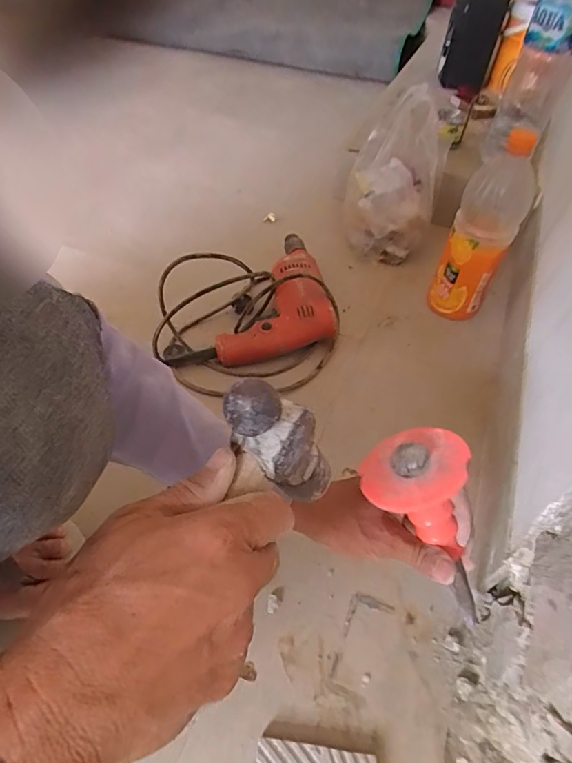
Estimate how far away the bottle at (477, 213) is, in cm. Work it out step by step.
Opposite edges: (532, 128), (439, 315)
Physical size ≈ 28.9 cm
Size in the image = √((532 - 439)² + (315 - 128)²) = 209 px
Focal length ≈ 460 px
Distance from the camera = focal length × physical size / size in the image = 460 × 28.9 / 209 = 63.6 cm
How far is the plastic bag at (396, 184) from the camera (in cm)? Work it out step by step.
Opposite edges: (422, 82), (377, 261)
Physical size ≈ 29.9 cm
Size in the image = √((422 - 377)² + (261 - 82)²) = 185 px
Distance from the camera = focal length × physical size / size in the image = 460 × 29.9 / 185 = 74.3 cm
